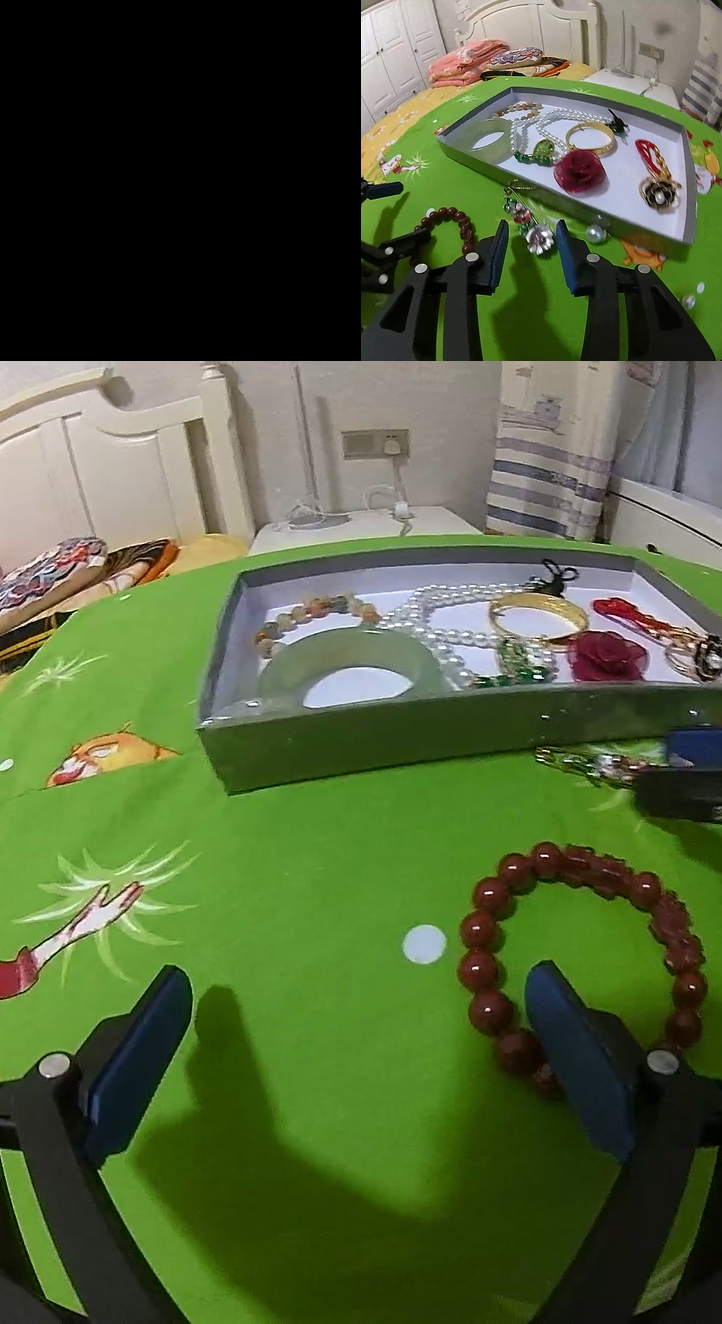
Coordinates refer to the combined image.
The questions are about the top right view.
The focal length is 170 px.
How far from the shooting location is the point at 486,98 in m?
0.337

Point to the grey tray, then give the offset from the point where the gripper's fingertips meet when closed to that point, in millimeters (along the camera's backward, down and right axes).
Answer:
(558,200), offset (-1, -23, 19)

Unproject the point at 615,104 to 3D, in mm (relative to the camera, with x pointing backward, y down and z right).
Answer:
(-208, -106, 104)

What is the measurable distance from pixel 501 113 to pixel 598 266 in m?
0.259

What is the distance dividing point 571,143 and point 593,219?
10.6 centimetres

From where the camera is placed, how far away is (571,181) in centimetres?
15.0

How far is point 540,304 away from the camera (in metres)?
0.098

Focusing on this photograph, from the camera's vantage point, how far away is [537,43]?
1.041 m

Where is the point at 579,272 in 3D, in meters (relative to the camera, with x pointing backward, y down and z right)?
(-0.068, 0.041, 0.018)

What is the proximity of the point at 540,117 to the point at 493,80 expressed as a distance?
32.3 cm

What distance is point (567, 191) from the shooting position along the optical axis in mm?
154

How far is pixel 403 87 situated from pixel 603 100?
2.324 m

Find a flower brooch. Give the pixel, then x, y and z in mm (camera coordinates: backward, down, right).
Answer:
(535, 239), at (-121, 43, -4)

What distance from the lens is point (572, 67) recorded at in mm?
931

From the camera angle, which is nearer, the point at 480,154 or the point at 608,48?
the point at 480,154

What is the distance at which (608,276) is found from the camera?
6.1 cm

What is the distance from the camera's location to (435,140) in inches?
9.87

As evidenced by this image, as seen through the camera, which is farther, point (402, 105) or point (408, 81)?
point (408, 81)

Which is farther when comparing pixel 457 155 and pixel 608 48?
pixel 608 48
